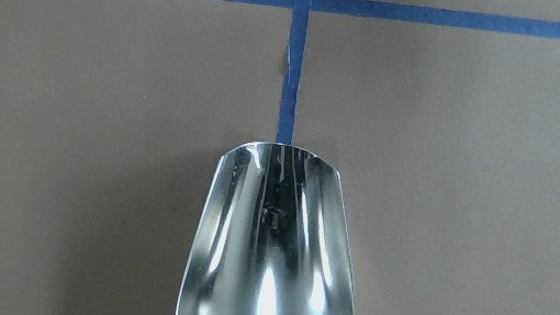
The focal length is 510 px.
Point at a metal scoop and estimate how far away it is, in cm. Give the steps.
Pixel: (265, 311)
Endpoints: (183, 276), (351, 276)
Size in the image = 351 - 183 = 168 px
Actual size ≈ 9.6 cm
Distance from the camera = focal length × actual size / size in the image = 510 × 9.6 / 168 = 29.1 cm
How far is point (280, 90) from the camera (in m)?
0.31
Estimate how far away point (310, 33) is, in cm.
31.3
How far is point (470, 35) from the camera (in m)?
0.31
